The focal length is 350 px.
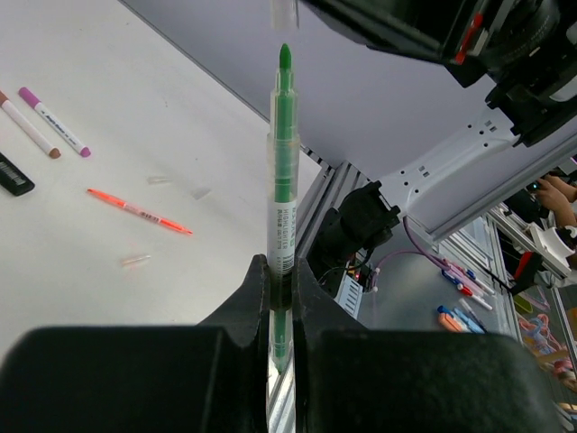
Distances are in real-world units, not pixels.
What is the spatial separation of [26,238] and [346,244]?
42.2 cm

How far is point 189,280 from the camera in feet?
1.45

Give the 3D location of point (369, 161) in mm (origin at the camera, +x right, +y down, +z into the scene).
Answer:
(191, -139, 845)

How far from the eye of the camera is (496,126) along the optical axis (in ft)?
1.51

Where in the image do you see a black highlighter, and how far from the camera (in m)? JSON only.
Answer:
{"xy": [11, 176], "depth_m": 0.378}

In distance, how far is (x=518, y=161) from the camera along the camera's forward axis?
2.378 ft

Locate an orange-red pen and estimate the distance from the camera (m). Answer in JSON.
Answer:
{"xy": [139, 213], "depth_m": 0.452}

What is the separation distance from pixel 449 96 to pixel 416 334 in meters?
0.79

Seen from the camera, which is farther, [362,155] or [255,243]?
[362,155]

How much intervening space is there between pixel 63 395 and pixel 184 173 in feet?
1.76

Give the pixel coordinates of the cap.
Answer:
(285, 11)

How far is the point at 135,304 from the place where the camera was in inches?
15.16

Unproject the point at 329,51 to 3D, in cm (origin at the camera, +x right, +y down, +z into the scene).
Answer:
(8.3, -35.3, 73.5)

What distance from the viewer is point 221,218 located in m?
0.53

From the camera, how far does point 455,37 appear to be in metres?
0.14

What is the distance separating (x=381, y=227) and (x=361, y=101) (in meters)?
0.37

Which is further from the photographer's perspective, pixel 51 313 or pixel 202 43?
pixel 202 43

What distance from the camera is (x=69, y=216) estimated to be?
15.75 inches

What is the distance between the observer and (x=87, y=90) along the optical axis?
0.53 m

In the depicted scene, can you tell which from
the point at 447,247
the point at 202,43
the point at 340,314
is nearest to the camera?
the point at 340,314
